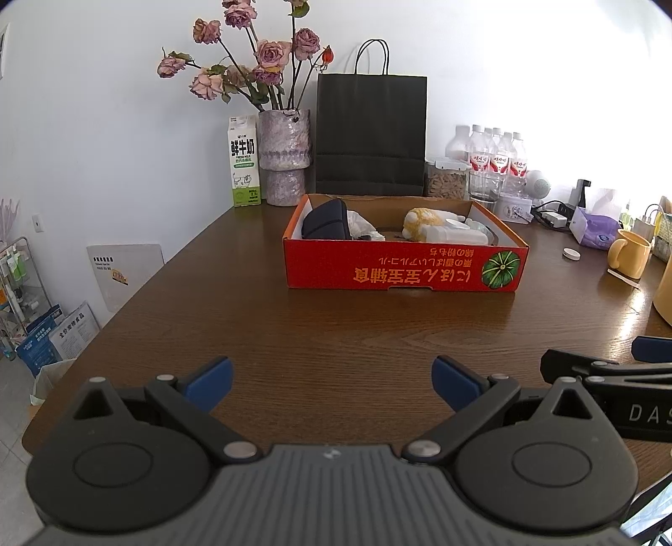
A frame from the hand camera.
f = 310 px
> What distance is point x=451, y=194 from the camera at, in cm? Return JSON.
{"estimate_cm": 71.0}
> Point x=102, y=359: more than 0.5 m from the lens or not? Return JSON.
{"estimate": false}
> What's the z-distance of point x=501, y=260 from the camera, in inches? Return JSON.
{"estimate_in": 14.8}
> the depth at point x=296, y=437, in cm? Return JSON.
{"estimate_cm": 22.5}
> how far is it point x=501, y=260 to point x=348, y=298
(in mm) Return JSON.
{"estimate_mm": 212}
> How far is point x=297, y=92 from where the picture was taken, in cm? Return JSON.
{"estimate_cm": 70.6}
